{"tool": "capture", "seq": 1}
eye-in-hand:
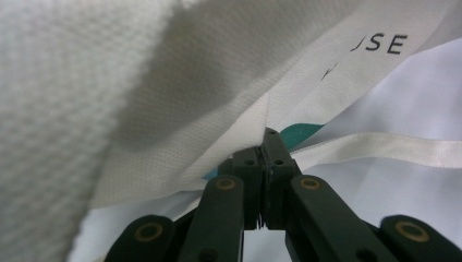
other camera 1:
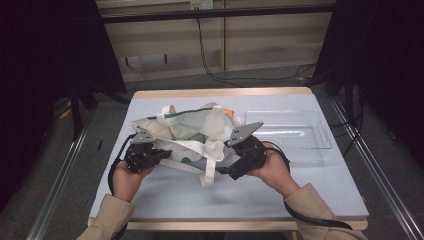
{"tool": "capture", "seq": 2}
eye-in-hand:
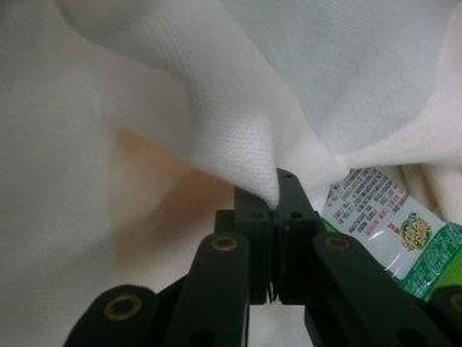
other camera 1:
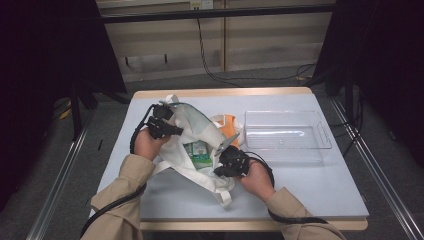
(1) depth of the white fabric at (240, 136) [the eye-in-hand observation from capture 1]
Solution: Its depth is about 0.097 meters.
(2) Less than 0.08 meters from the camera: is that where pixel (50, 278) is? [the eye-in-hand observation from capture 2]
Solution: Nope.
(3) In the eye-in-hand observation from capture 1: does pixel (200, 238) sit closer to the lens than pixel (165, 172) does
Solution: Yep.
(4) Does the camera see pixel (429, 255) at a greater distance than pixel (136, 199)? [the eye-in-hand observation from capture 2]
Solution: Yep.
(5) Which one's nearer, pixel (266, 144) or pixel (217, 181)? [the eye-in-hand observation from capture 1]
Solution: It's pixel (217, 181).
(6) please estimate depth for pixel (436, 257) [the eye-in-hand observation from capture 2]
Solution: Roughly 0.161 meters from the viewpoint.
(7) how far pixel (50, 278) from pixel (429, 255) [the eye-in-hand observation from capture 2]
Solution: It's about 0.174 meters.
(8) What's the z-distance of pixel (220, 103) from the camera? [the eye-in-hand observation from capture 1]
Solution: It's roughly 0.091 meters from the lens.
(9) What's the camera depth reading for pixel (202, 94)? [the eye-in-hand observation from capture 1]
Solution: Roughly 0.094 meters from the viewpoint.
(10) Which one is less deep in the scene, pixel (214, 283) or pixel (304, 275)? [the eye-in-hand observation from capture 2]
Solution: Going with pixel (214, 283).
